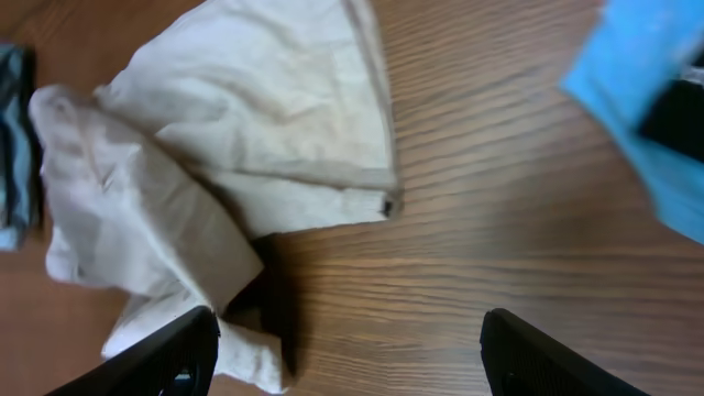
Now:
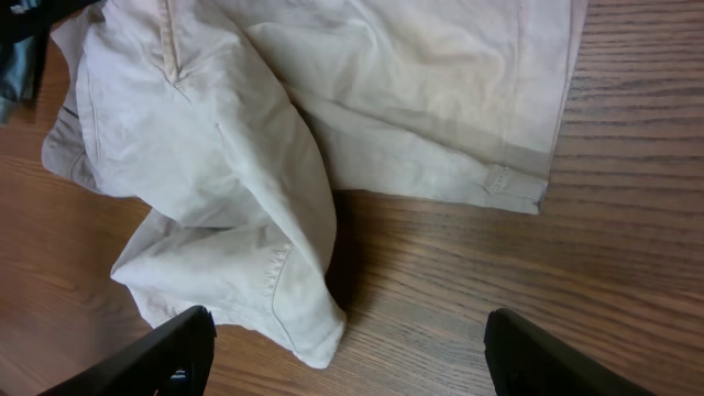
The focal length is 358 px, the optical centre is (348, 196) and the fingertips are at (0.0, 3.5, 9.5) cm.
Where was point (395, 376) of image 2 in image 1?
[347, 386]
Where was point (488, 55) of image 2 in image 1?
[325, 104]
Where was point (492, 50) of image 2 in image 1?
[325, 100]
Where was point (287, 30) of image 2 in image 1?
[187, 125]
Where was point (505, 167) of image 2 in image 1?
[354, 189]
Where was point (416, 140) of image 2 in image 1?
[290, 184]
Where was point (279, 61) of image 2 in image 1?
[189, 149]
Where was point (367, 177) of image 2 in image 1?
[272, 222]
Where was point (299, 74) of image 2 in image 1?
[206, 155]
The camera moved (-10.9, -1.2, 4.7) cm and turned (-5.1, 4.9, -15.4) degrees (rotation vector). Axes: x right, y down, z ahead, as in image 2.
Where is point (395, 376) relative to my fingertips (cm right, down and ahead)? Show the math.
Same point in image 1: (347, 386)
Lens distortion: small
Without the rotation = (347, 386) rotated by (5.1, -4.9, 15.4) degrees = (273, 338)
Disparity in x = 273 − 395 = -122 px
Pixels from centre = 273 − 348 = -75 px
Depth = (focal length × move right − pixels from centre × move ahead) ÷ disparity = (358 × (-10.9) − (-75) × 4.7) ÷ (-122) = (-3902.2 − (-352.5)) ÷ (-122) = -3549.7 ÷ (-122) = 29.1 cm
Right of the camera ≈ 3.8 cm
Down from the camera ≈ 14.8 cm
From the fingertips = (right, down, depth) − fingertips = (3.8, 14.8, 29.1) − (0.0, 3.5, 9.5) = (3.8, 11.3, 19.6) cm
Between the fingers? no
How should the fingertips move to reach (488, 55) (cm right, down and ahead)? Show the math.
Same point in image 1: (325, 104)
Lens distortion: small
Without the rotation = (325, 104) rotated by (5.1, -4.9, 15.4) degrees = (324, 62)
Disparity in x = 324 − 488 = -164 px
Pixels from centre = 324 − 348 = -24 px
Depth = (focal length × move right − pixels from centre × move ahead) ÷ disparity = (358 × (-10.9) − (-24) × 4.7) ÷ (-164) = (-3902.2 − (-112.8)) ÷ (-164) = -3789.4 ÷ (-164) = 23.1 cm
Right of the camera = (x − centre x) × depth ÷ focal length = (488 − 348) × 23.1 ÷ 358 = 9.0 cm
Down from the camera = (y − centre y) × depth ÷ focal length = (55 − 196) × 23.1 ÷ 358 = -9.1 cm
From the fingertips = (right, down, depth) − fingertips = (9.0, -9.1, 23.1) − (0.0, 3.5, 9.5) = (9.0, -12.6, 13.6) cm
Between the fingers? no
